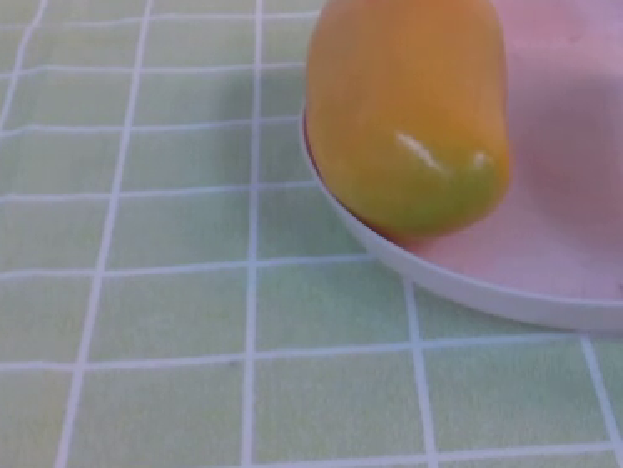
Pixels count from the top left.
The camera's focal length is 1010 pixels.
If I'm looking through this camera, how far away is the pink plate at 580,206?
The camera is 0.330 m from the pink plate at 580,206.
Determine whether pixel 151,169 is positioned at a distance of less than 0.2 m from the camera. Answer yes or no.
No
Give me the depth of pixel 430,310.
Pixel 430,310 sits about 0.301 m away.
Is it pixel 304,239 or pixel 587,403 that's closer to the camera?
Pixel 587,403 is nearer.
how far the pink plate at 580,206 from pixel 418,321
roughly 0.074 m
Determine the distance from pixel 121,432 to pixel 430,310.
I'd say 0.096 m.
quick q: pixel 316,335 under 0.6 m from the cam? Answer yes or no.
Yes
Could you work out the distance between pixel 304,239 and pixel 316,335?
They're about 0.044 m apart.
